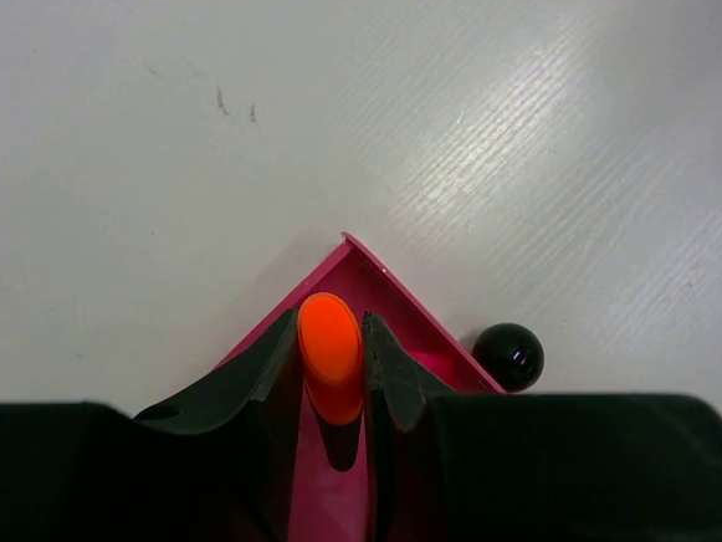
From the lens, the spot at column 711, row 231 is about 23.6 centimetres away.
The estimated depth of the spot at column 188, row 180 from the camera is 23.9 centimetres.
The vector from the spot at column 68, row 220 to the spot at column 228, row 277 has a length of 8.6 centimetres.
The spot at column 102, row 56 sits 24.0 centimetres from the camera.
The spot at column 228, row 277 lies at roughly 23.9 centimetres from the camera.
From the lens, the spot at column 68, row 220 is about 24.0 centimetres away.
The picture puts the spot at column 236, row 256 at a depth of 23.9 centimetres.
